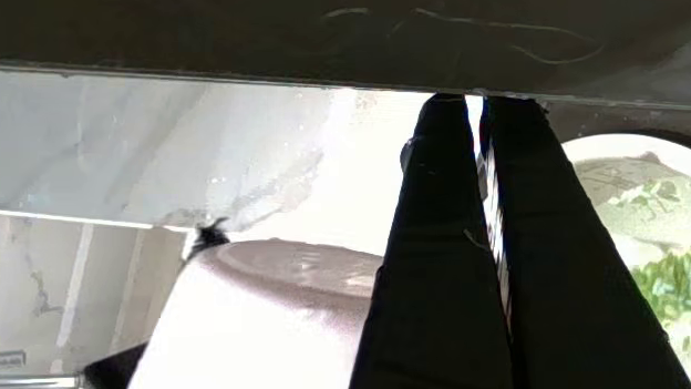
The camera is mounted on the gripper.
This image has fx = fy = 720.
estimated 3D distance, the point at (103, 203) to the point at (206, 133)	11.7 centimeters
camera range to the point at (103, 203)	71.0 centimeters
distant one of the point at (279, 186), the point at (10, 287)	the point at (10, 287)
